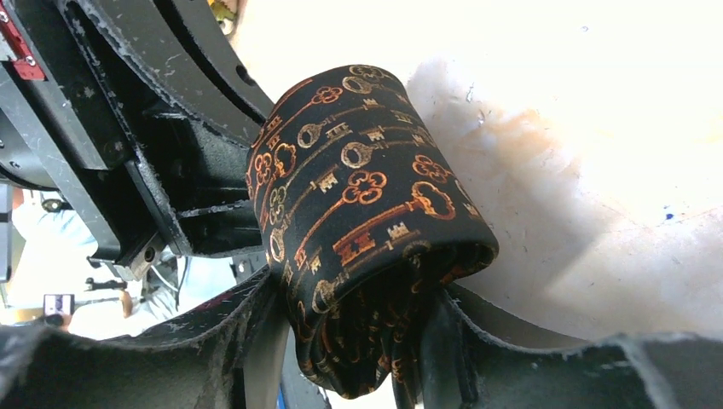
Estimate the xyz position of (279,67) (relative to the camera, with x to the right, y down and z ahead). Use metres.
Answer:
(-0.072, -0.121, 0.319)

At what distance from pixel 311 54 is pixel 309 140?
17.8 centimetres

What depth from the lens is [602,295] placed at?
0.090 m

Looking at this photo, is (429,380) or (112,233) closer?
(429,380)

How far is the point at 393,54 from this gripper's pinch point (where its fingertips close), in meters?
0.097

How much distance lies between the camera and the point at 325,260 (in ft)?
0.282

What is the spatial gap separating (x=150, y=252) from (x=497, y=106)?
0.457 feet

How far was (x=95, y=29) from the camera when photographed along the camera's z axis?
98 millimetres

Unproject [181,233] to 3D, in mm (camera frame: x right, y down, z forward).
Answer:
(-70, 10, 142)

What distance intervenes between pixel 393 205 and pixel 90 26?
0.306ft

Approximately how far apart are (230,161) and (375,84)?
6.0 centimetres

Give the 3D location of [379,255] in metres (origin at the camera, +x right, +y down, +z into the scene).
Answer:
(0.004, 0.010, 0.079)

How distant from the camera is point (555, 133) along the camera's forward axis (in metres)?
0.102

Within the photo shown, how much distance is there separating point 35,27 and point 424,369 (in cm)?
13.5

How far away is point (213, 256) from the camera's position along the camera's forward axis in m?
0.152

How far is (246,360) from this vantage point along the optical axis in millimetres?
77

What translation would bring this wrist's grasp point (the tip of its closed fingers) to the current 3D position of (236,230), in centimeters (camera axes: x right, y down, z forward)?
(-4.9, -1.1, 0.6)

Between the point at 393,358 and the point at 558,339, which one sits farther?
the point at 393,358

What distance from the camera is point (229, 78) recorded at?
0.130 meters

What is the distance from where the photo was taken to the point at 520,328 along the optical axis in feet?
0.245

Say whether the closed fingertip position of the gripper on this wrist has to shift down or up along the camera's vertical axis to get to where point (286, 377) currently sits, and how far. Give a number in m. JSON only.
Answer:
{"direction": "down", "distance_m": 0.100}

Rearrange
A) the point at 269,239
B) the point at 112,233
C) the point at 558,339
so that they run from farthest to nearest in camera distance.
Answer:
the point at 112,233
the point at 269,239
the point at 558,339

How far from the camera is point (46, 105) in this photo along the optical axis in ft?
0.334

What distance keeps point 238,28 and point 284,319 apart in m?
0.468

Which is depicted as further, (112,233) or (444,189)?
(112,233)

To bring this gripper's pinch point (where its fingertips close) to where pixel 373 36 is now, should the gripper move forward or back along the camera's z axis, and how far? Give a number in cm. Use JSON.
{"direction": "forward", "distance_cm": 3.9}

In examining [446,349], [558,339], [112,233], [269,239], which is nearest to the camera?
[558,339]
